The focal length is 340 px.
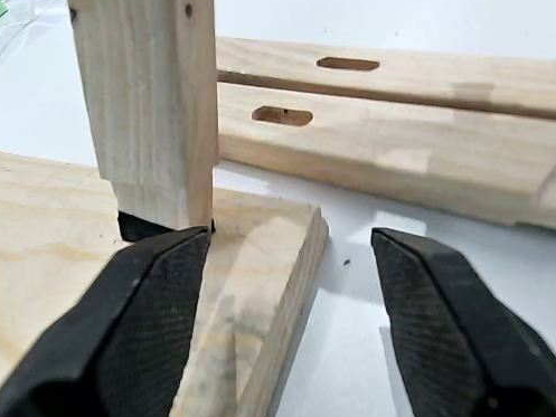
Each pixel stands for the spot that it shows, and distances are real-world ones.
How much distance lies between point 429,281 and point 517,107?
0.114 m

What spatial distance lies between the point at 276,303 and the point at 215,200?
0.180 feet

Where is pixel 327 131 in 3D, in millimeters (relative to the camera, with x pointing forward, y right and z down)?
(150, 22, -34)

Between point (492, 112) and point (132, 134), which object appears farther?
point (492, 112)

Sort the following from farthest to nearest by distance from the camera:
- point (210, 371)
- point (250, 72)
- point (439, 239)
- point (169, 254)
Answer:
point (250, 72) → point (439, 239) → point (210, 371) → point (169, 254)

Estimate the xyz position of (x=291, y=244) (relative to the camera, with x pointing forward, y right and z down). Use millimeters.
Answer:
(119, 5, 13)

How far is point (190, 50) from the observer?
0.097 meters

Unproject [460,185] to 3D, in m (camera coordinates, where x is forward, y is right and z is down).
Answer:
(0.122, 0.066, -0.009)

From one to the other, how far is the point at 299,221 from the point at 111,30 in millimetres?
82

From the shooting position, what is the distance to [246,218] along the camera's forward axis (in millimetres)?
131

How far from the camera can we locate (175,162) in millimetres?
107

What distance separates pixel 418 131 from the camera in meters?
0.138

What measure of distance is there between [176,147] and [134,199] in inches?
0.96

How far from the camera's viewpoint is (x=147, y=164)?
0.107 m

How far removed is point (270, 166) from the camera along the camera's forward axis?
6.63 inches

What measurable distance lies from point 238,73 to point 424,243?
0.156 metres

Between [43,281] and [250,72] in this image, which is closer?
[43,281]

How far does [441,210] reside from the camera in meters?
0.135

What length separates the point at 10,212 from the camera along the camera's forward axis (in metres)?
0.164

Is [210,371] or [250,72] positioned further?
[250,72]

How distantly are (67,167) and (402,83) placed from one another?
17.0 cm

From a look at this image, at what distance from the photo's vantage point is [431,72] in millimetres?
157

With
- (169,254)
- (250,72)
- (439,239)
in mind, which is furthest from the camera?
(250,72)
